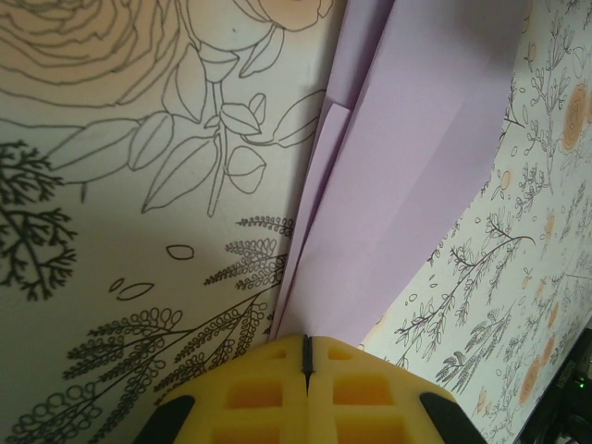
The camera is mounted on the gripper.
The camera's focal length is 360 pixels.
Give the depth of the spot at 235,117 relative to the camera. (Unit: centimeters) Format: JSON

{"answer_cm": 6.9}

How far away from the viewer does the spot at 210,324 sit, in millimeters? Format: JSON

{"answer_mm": 75}

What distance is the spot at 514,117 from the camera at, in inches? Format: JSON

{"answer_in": 6.1}

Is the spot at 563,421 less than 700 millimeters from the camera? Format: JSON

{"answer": true}

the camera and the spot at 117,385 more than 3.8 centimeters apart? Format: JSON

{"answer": true}

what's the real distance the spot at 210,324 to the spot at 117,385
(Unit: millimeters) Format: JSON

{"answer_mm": 20}

